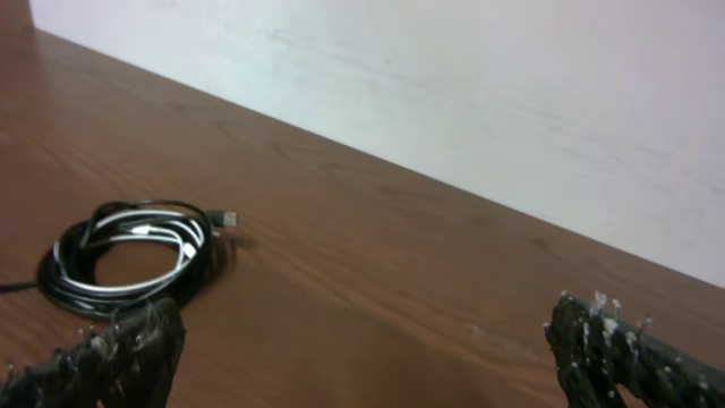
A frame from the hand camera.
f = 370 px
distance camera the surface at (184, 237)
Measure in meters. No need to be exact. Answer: Around 0.34 m.
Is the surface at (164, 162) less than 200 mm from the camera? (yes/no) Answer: No.
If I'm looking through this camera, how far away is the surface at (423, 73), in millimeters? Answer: Around 569 mm.
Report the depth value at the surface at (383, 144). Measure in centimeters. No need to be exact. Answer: Around 64 cm.
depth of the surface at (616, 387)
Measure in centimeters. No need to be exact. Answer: Around 8 cm.
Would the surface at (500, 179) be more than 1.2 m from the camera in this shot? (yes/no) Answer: No.
